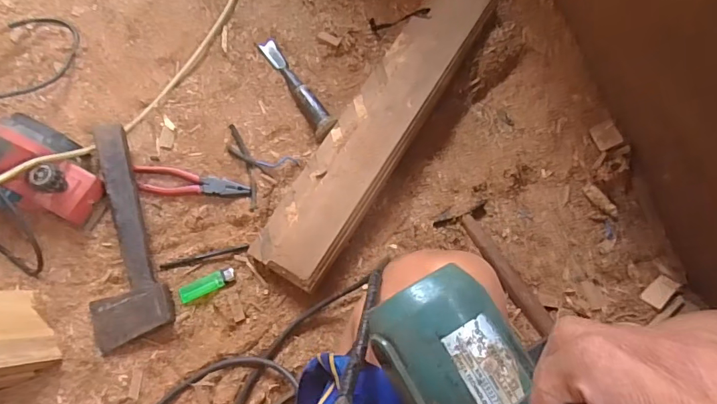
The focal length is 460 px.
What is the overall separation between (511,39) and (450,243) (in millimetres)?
380

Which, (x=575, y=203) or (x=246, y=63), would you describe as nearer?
(x=575, y=203)

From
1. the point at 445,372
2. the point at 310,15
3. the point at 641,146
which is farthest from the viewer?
the point at 310,15

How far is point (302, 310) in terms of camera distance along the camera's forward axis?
68.8 cm

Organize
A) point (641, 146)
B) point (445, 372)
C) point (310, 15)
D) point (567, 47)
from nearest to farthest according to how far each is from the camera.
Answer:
point (445, 372), point (641, 146), point (567, 47), point (310, 15)

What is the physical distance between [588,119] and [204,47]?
683mm

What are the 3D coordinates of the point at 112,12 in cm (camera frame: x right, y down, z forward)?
(-46.5, -35.8, 87.5)

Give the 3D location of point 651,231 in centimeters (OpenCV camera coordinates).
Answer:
(45.2, 4.6, 71.5)

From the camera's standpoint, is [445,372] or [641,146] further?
[641,146]

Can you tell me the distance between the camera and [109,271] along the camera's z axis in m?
0.703

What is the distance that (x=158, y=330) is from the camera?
664mm

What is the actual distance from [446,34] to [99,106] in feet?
2.020

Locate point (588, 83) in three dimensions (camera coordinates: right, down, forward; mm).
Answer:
(379, -195, 763)

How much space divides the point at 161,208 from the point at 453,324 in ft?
1.936

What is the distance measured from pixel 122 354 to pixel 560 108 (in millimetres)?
780

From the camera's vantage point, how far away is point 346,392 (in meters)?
0.321

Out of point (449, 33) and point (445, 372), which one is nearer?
point (445, 372)

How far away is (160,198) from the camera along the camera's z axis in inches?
29.15

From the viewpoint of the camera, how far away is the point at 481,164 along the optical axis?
2.551ft

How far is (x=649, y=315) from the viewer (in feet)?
2.202

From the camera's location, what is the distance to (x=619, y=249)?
714 millimetres

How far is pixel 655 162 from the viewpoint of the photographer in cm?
67.7

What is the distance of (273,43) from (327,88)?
0.134 metres
